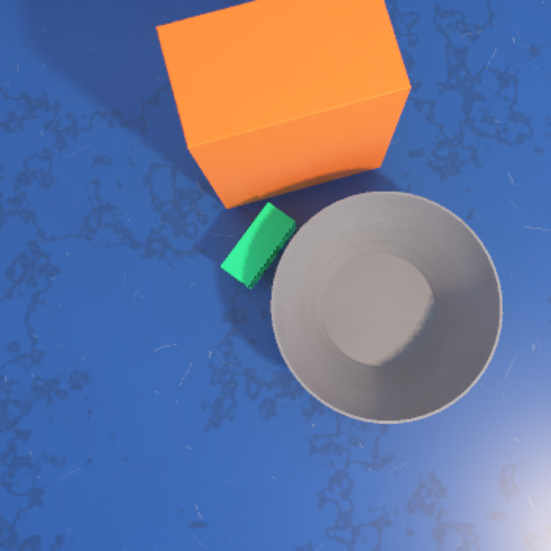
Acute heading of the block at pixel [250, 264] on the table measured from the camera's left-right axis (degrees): 54
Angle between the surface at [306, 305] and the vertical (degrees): 32
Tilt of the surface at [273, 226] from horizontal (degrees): 0
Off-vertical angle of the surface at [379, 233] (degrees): 32
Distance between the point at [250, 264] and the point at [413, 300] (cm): 15.3
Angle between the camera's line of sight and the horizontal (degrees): 84
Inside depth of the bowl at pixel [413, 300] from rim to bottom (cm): 7.3
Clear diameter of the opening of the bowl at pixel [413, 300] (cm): 18.4
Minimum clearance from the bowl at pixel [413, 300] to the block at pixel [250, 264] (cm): 2.5
